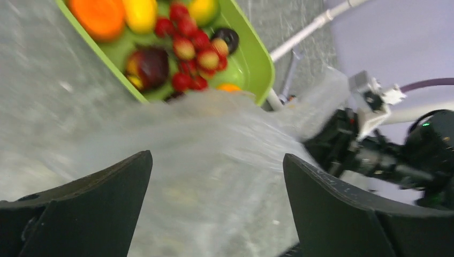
Prompt: Say how far the tool tip is from the lime green tray seen at (249, 72). (Unit: cm)
Response: 41.5 cm

Prompt: Say how far the tool tip is from the plastic bag seen at (216, 212). (Unit: cm)
Response: 35.1 cm

